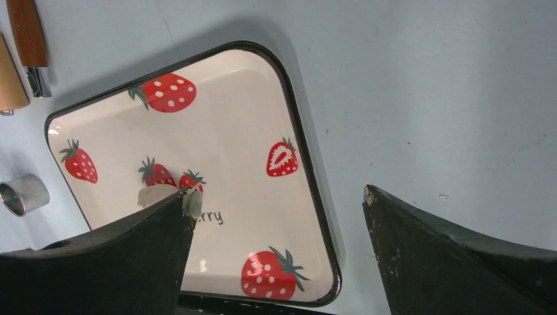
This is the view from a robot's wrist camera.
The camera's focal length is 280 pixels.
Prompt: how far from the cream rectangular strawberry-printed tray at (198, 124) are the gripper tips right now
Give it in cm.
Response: 16.7 centimeters

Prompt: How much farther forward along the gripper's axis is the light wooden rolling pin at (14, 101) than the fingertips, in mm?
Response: 207 millimeters

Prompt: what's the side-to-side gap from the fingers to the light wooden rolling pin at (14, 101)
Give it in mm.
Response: 347 millimeters left

